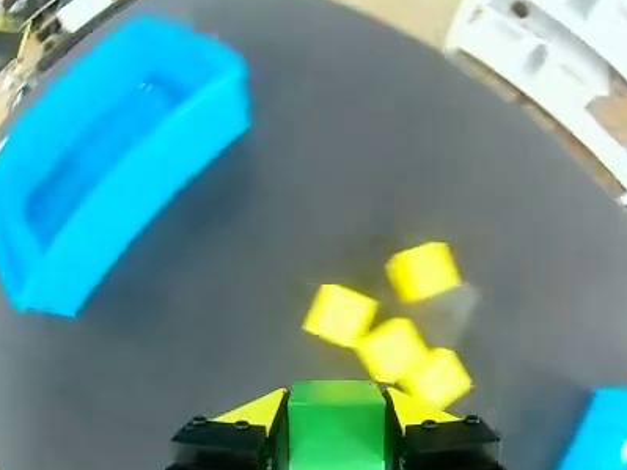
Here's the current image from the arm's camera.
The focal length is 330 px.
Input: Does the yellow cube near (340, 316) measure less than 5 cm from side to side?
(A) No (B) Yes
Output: (B)
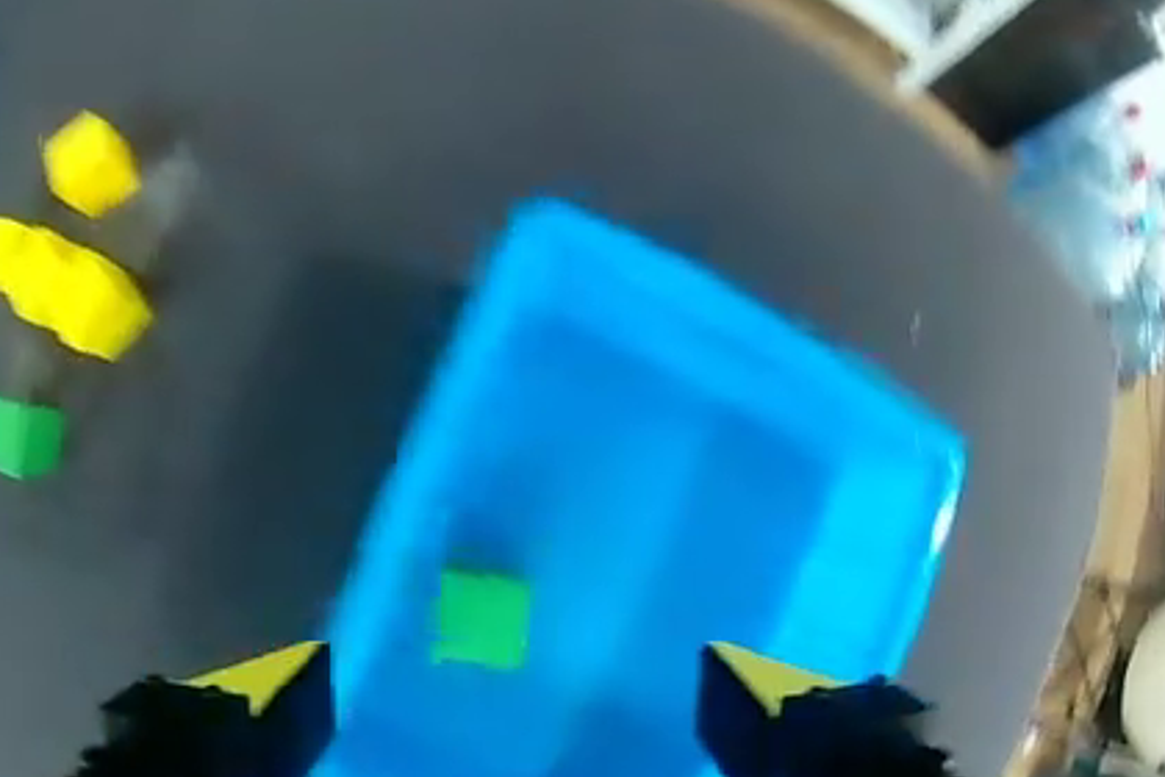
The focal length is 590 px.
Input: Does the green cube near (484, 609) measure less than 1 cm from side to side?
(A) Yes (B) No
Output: (B)
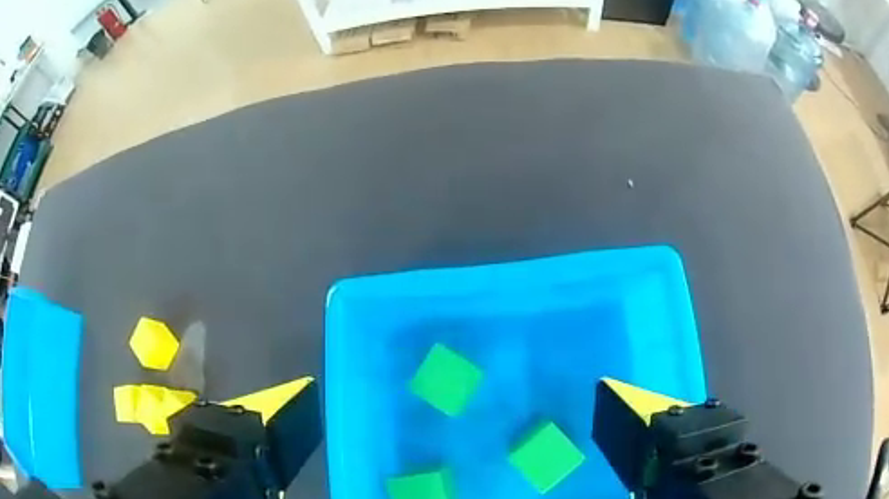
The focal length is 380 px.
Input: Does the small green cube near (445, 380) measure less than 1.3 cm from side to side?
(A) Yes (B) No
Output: (B)
